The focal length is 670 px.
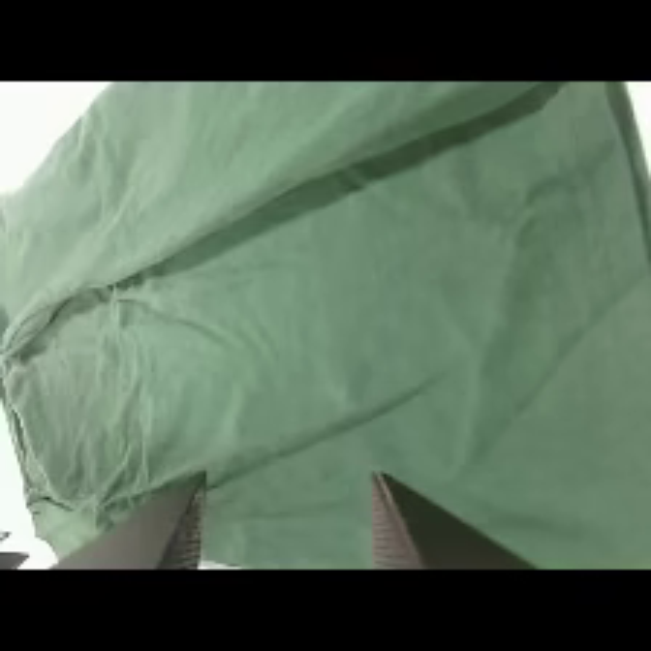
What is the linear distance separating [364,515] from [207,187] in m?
0.23

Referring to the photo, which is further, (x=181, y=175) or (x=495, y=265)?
(x=181, y=175)

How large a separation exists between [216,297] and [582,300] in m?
0.23

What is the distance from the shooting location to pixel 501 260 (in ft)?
0.90

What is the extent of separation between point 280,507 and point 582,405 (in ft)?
0.65

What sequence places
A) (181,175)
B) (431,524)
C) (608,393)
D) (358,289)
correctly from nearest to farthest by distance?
(431,524), (608,393), (358,289), (181,175)

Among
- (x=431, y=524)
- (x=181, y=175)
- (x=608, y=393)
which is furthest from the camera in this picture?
(x=181, y=175)

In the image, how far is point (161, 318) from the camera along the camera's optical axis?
47.7 centimetres

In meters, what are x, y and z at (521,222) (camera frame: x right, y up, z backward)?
(0.095, 0.056, -0.266)

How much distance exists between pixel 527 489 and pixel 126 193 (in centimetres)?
35.7

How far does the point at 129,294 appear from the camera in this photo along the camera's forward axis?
1.660ft

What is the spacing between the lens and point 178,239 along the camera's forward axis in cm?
44.6

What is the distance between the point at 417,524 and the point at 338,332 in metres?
0.20

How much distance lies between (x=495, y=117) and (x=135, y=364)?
0.33m

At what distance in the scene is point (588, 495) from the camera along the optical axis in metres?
0.26

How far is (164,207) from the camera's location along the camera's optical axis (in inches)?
18.13

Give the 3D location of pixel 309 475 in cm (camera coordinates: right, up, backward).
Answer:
(1.5, -6.4, -37.7)

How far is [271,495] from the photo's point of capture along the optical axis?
1.326 feet

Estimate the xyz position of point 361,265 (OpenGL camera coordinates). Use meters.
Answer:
(0.039, 0.048, -0.331)

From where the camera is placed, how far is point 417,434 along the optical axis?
0.32m

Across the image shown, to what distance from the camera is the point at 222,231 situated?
41.2 cm

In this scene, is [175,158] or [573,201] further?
[175,158]

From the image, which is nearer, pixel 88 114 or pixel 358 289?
pixel 358 289
